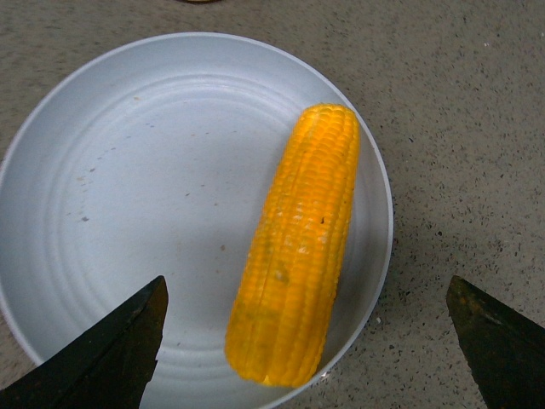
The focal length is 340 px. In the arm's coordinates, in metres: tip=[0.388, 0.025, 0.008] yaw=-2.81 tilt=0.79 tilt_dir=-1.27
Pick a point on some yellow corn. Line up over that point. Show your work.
Yellow corn: at (298, 243)
Where the gripper would land: (283, 290)
Gap right in the image ≈ 0.007 m
Gap up in the image ≈ 0.022 m
Image right, in the arm's axes = (cos(yaw), sin(yaw)) = (cos(-2.81), sin(-2.81)) = (-0.946, -0.326)
Image up, in the arm's axes = (-sin(yaw), cos(yaw)) = (0.326, -0.946)
Move = gap right × image right + gap up × image up = 0.007 × (-0.946, -0.326) + 0.022 × (0.326, -0.946) = (0.001, -0.023) m
Goal = tip + move = (0.388, 0.025) + (0.001, -0.023) = (0.389, 0.002) m
Distance to move = √(0.001² + (-0.023)²) = 0.023 m
Lined up to begin with (within 0.02 m)? 0.023 ≥ 0.02, so no
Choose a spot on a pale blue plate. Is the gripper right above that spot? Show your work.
Pale blue plate: at (129, 196)
Where the gripper would land: (283, 290)
Gap right in the image ≈ -0.095 m
Gap up in the image ≈ 0.056 m
Image right, in the arm's axes = (cos(yaw), sin(yaw)) = (cos(-2.81), sin(-2.81)) = (-0.946, -0.326)
Image up, in the arm's axes = (-sin(yaw), cos(yaw)) = (0.326, -0.946)
Move = gap right × image right + gap up × image up = -0.095 × (-0.946, -0.326) + 0.056 × (0.326, -0.946) = (0.108, -0.022) m
Goal = tip + move = (0.388, 0.025) + (0.108, -0.022) = (0.496, 0.003) m
Distance to move = √(0.108² + (-0.022)²) = 0.110 m
Lined up (within 0.02 m)? 0.110 ≥ 0.02, so no
